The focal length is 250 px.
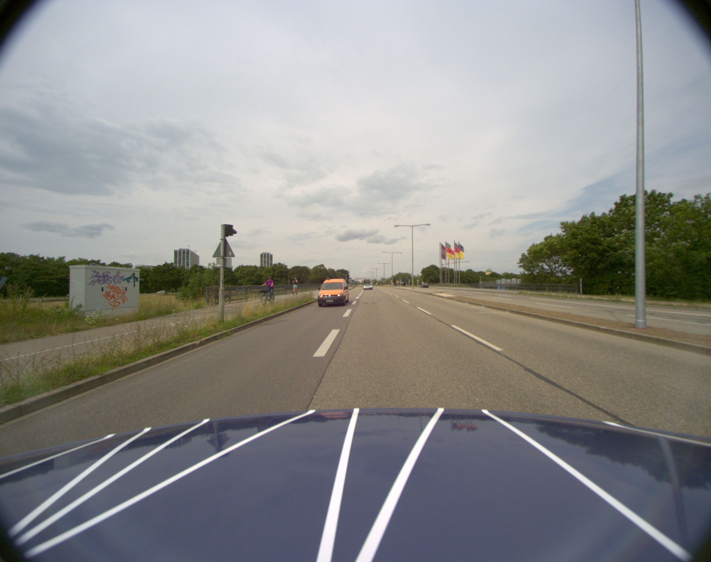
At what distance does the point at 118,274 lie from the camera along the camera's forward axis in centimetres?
1034

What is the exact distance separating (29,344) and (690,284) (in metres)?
36.9

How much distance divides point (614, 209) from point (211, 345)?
38843 millimetres

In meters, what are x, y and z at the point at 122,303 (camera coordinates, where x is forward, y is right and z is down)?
(10.52, -9.88, 0.81)

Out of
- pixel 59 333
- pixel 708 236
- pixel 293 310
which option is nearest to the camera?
pixel 59 333

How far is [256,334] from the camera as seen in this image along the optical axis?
842 centimetres

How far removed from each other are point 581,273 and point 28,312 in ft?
135

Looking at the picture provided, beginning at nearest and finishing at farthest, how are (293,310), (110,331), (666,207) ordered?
(110,331) → (293,310) → (666,207)

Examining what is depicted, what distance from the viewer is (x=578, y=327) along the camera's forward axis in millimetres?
7451

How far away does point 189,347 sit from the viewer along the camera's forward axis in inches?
248

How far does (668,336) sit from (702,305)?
57.0 feet

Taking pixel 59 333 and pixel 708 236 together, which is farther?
pixel 708 236

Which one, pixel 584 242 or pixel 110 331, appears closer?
pixel 110 331

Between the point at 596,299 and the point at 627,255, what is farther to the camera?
the point at 627,255

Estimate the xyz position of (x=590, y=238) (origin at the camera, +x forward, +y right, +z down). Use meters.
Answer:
(24.25, 22.69, -4.40)

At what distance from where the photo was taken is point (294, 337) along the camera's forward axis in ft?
25.4

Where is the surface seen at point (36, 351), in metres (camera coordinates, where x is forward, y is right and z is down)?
(5.86, -7.52, 1.59)

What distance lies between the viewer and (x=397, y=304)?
55.8 ft

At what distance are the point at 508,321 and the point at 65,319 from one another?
15823mm

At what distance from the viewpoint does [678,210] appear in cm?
1986

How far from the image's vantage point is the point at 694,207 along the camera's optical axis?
728 inches

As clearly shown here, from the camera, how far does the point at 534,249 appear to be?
104 ft

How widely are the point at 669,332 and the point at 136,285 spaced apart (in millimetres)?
19588
